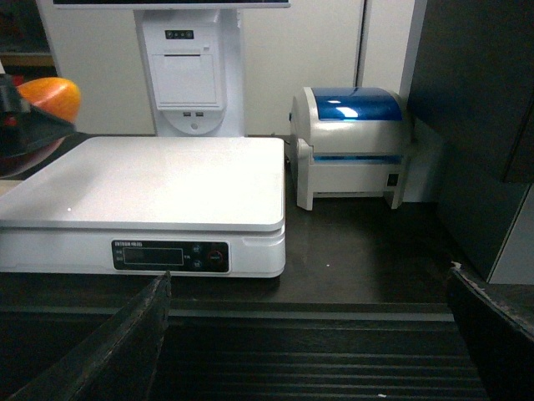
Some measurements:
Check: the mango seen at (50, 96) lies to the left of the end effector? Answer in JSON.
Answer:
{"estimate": true}
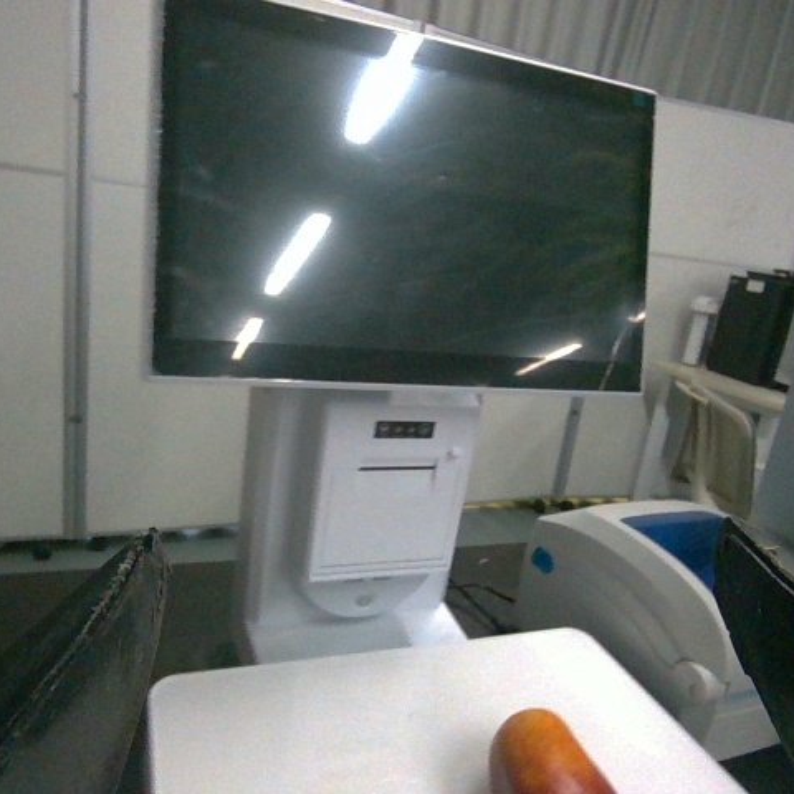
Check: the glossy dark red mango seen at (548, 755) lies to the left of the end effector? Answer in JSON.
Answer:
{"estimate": false}
